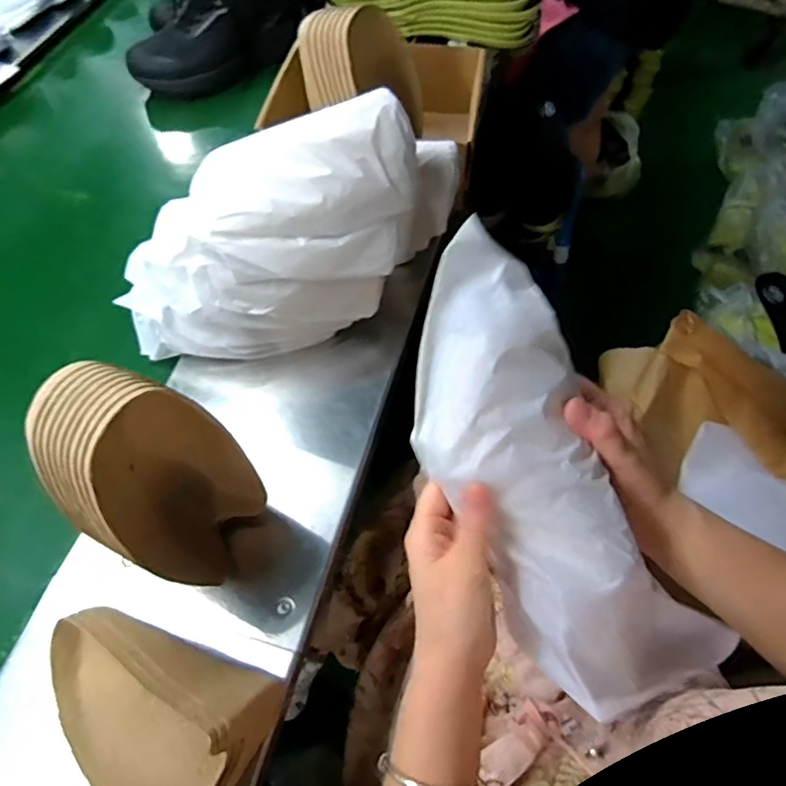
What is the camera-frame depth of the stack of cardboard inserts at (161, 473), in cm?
43.5
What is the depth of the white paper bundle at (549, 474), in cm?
34.1
